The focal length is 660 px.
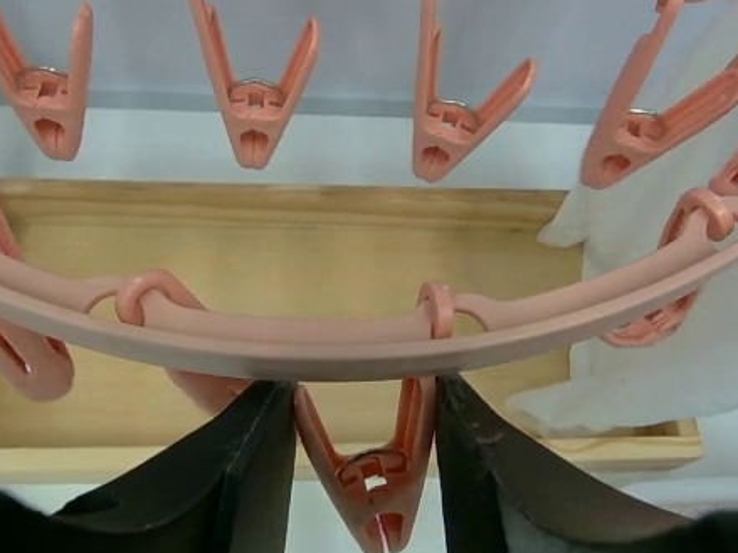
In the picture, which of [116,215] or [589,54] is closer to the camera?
[116,215]

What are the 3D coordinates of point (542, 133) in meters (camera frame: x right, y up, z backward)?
(0.177, 0.146, -0.680)

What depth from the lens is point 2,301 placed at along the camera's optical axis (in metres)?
0.11

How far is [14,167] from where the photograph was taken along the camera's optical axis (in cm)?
59.6

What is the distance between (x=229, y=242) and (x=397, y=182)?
6.73 inches

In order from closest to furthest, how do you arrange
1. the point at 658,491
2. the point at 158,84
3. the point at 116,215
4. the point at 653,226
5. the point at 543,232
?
1. the point at 658,491
2. the point at 653,226
3. the point at 116,215
4. the point at 543,232
5. the point at 158,84

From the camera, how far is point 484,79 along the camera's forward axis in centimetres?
67.1

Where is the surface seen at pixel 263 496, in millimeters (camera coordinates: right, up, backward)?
(-17, -35, -102)

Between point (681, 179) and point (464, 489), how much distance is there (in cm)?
37.4

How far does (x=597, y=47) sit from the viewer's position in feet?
2.11

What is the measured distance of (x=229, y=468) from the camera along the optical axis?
8.8 centimetres

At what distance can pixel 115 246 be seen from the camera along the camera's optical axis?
0.56m

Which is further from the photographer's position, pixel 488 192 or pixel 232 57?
pixel 232 57

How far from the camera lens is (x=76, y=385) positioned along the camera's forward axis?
504mm

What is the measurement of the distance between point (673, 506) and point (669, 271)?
0.35 m

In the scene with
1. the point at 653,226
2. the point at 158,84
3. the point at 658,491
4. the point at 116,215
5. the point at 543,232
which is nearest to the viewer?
the point at 658,491

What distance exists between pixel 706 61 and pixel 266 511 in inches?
14.61

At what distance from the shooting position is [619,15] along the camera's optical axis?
2.002ft

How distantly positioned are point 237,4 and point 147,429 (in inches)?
14.50

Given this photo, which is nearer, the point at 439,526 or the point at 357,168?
the point at 439,526

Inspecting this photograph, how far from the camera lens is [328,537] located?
47.6cm

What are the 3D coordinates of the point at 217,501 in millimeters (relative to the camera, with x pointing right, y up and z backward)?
(-18, -27, -78)

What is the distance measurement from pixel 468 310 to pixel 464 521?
0.04m
